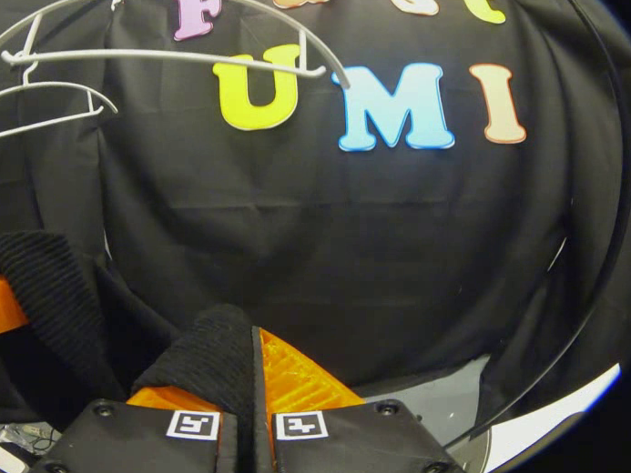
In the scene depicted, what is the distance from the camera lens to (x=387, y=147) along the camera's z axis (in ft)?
2.538

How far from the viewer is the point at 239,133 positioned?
0.795 meters

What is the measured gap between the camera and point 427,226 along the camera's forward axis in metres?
0.817

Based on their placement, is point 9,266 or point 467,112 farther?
point 467,112

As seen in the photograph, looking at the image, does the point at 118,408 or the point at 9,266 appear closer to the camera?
the point at 118,408

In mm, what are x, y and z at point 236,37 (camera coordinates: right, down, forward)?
(-222, -753, 738)

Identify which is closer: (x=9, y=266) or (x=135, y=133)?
(x=9, y=266)

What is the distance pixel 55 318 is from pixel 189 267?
0.821 m

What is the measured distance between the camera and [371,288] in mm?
867

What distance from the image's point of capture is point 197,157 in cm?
81.3

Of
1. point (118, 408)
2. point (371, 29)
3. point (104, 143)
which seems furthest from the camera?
point (104, 143)

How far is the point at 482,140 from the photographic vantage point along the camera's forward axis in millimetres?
731

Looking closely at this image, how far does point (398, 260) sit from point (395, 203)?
0.189 metres

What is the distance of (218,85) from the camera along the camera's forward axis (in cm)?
77.0

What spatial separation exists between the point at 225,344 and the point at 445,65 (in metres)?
0.964

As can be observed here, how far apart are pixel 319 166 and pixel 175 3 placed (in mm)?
980

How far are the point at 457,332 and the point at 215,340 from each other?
1.103 metres

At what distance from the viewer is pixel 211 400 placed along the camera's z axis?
0.074 m

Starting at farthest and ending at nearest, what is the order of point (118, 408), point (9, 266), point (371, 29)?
point (371, 29)
point (9, 266)
point (118, 408)

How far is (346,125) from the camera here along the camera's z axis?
30.34 inches

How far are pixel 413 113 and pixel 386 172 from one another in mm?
216

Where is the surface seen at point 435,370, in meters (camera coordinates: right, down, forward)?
(0.564, 0.666, 1.086)

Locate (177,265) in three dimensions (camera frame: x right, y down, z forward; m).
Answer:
(-0.445, 0.115, 0.873)
